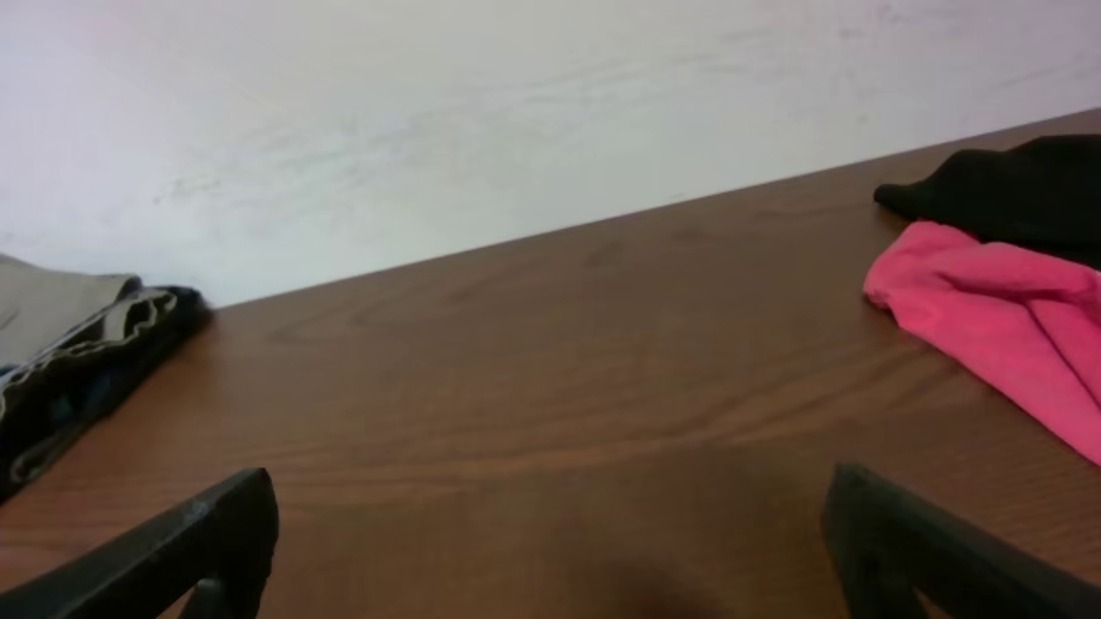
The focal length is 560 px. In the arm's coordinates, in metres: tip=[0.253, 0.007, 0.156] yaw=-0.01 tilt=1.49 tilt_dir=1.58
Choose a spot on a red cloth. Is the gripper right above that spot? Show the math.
Red cloth: at (991, 300)
Where the gripper would land: below the image
Error right in the image: about 0.237 m
Error up in the image: about 0.229 m
Image right, in the arm's axes = (cos(yaw), sin(yaw)) = (cos(-0.01), sin(-0.01)) = (1.000, -0.010)
Image up, in the arm's axes = (-sin(yaw), cos(yaw)) = (0.010, 1.000)
Move = error right * image right + error up * image up = 0.237 * (1.000, -0.010) + 0.229 * (0.010, 1.000) = (0.239, 0.227) m
Target = tip + move = (0.253, 0.007) + (0.239, 0.227) = (0.492, 0.234) m
Length of the move = sqrt(0.239^2 + 0.227^2) = 0.330 m
Lined up (within 0.02 m)? 0.330 >= 0.02, so no
